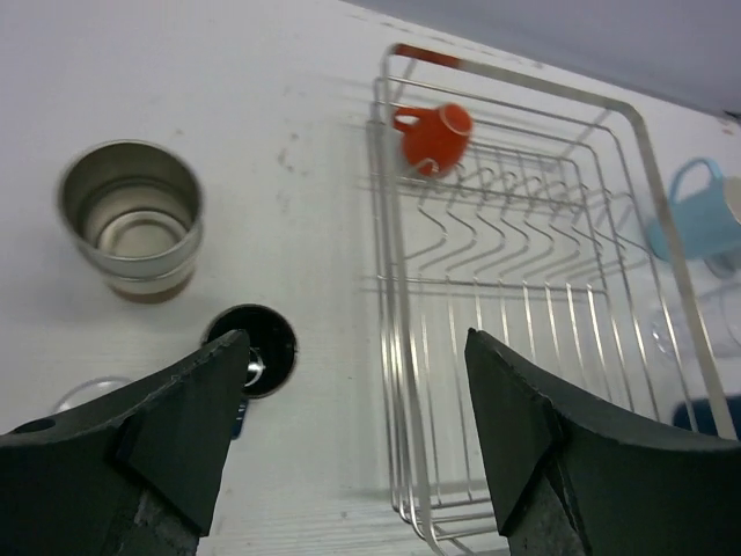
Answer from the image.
In the robot's view, is the orange mug narrower than 14 cm?
Yep
To get to the rack @ (518, 246), does the orange mug need to travel up or down in the frame?
Down
right or left: to end up in the horizontal centre of the frame, which way does the rack @ (518, 246) move?
Left
